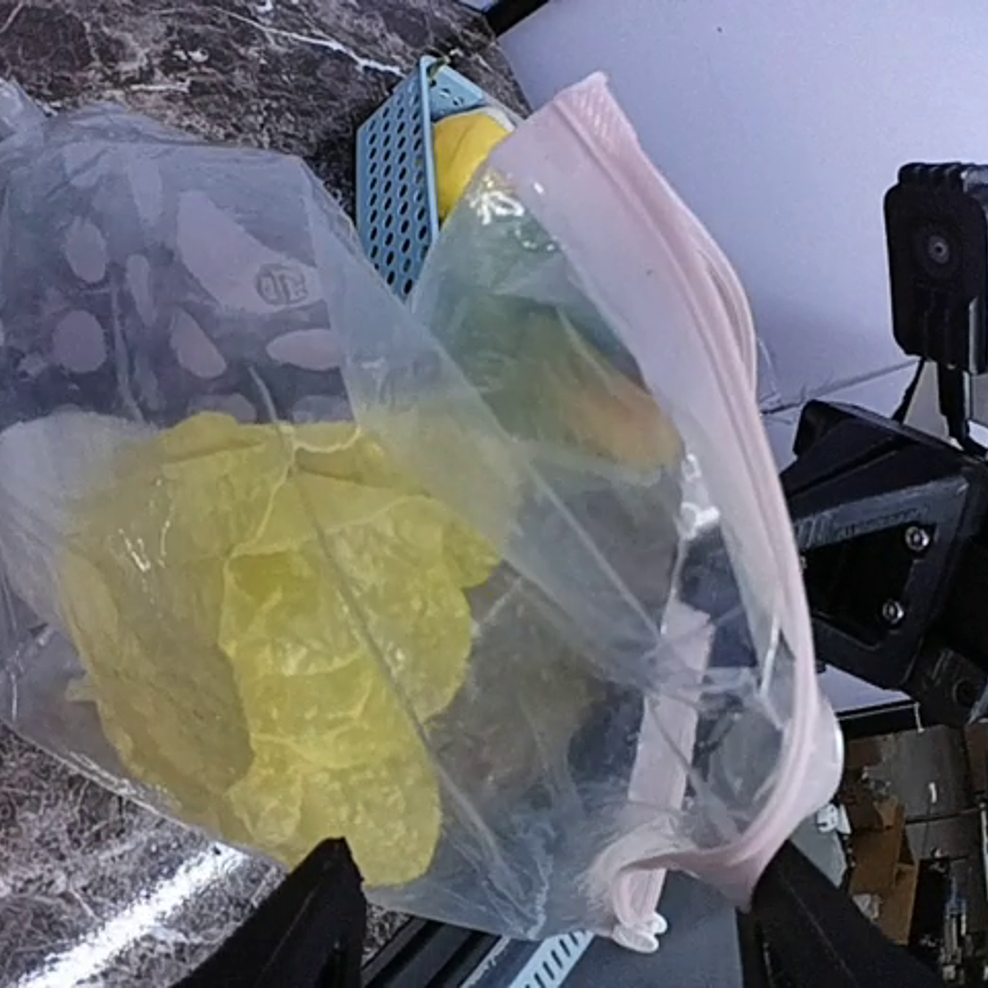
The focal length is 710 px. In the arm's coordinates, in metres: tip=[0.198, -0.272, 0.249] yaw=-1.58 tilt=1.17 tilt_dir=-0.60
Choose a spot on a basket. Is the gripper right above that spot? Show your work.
Basket: pixel (396, 145)
Where the gripper would land: (83, 798)
Offset right in the image ≈ 0.076 m
Offset up in the image ≈ 0.405 m
Image right, in the arm's axes = (cos(yaw), sin(yaw)) = (cos(-1.58), sin(-1.58)) = (-0.009, -1.000)
Image up, in the arm's axes = (-sin(yaw), cos(yaw)) = (1.000, -0.009)
Move = offset right × image right + offset up × image up = 0.076 × (-0.009, -1.000) + 0.405 × (1.000, -0.009) = (0.404, -0.080) m
Goal = tip + move = (0.198, -0.272) + (0.404, -0.080) = (0.602, -0.352) m
Distance to move = √(0.404² + (-0.080)²) = 0.412 m
Lined up (within 0.02 m)? 0.412 ≥ 0.02, so no
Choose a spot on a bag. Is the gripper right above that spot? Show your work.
Bag: pixel (268, 546)
Where the gripper would land: (83, 798)
Offset right in the image ≈ -0.007 m (measured parallel to the ground, though from here the point appears right of the landing spot)
Offset up in the image ≈ 0.070 m
Image right, in the arm's axes = (cos(yaw), sin(yaw)) = (cos(-1.58), sin(-1.58)) = (-0.009, -1.000)
Image up, in the arm's axes = (-sin(yaw), cos(yaw)) = (1.000, -0.009)
Move = offset right × image right + offset up × image up = -0.007 × (-0.009, -1.000) + 0.070 × (1.000, -0.009) = (0.070, 0.006) m
Goal = tip + move = (0.198, -0.272) + (0.070, 0.006) = (0.268, -0.266) m
Distance to move = √(0.070² + 0.006²) = 0.070 m
Lined up (within 0.02 m)? 0.070 ≥ 0.02, so no
